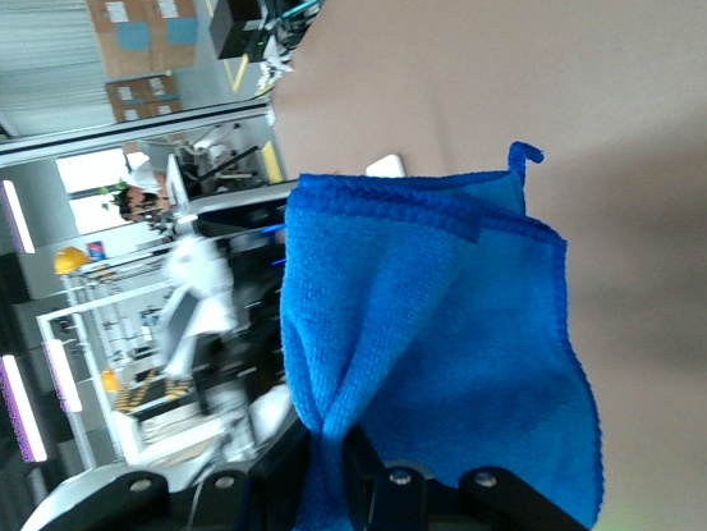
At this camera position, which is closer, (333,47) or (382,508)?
(382,508)

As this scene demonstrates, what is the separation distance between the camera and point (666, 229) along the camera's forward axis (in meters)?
0.431

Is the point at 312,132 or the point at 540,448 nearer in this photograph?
the point at 540,448

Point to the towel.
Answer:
[441, 321]

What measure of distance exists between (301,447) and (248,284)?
157mm

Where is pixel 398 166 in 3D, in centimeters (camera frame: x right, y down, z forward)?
(7.5, -16.4, 82.3)

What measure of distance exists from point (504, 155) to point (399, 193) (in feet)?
1.617

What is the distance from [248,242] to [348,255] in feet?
0.487

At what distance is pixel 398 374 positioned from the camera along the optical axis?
6.43 inches

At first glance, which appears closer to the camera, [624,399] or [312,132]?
[624,399]

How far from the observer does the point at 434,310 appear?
0.491 ft

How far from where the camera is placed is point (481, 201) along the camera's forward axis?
0.166 metres

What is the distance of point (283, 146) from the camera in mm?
1363

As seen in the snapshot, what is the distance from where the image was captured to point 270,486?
0.379 feet

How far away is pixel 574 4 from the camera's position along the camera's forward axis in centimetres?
45.4

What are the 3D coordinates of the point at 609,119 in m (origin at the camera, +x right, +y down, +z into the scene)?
(0.239, -0.137, 0.455)

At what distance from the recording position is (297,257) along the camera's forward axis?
0.478ft

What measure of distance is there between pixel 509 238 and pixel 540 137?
0.417m
